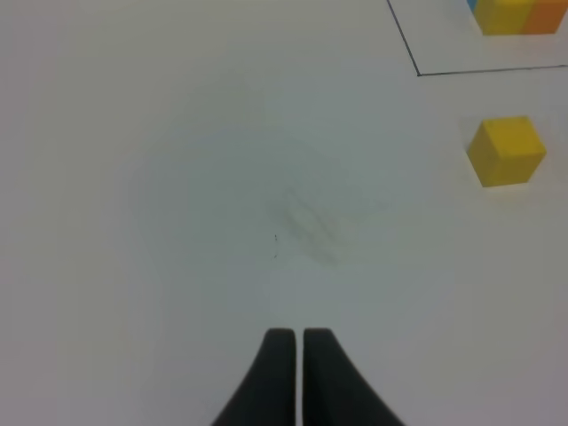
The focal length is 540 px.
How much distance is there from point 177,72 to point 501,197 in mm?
275

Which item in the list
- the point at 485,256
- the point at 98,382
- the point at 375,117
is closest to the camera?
the point at 98,382

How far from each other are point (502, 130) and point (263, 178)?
174mm

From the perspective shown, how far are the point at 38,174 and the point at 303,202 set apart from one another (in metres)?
0.19

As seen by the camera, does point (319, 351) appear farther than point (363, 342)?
No

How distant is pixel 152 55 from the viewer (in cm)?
46.1

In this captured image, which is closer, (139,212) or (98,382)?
(98,382)

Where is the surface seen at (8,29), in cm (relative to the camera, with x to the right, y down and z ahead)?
(-24.4, -16.2, 47.1)

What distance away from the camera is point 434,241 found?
36.7 cm

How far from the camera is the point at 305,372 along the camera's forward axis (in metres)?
0.10

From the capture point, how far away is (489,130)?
38.4cm

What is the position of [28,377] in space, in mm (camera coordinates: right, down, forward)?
(-144, 89, 301)

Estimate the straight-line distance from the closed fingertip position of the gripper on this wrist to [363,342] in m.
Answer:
0.21

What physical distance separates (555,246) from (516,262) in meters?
0.03

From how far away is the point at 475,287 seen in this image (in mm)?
348

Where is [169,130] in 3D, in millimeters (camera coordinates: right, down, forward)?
(-92, -65, 413)

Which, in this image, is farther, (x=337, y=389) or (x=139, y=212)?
(x=139, y=212)

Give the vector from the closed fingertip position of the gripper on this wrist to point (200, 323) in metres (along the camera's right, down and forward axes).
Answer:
(-0.057, 0.034, 0.200)

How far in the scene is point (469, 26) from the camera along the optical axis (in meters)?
0.51

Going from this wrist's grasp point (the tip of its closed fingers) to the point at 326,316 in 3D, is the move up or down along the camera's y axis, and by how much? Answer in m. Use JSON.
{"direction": "down", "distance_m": 0.031}

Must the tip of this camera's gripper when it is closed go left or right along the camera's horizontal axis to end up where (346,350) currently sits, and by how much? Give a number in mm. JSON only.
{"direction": "right", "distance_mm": 31}

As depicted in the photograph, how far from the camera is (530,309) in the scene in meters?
0.34

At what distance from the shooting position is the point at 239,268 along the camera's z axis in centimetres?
34.6

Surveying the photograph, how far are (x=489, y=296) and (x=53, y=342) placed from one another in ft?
0.87

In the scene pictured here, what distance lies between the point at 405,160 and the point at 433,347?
5.80 inches

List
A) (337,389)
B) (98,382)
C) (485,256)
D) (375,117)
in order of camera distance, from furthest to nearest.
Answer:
1. (375,117)
2. (485,256)
3. (98,382)
4. (337,389)

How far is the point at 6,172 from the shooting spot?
38.2 cm
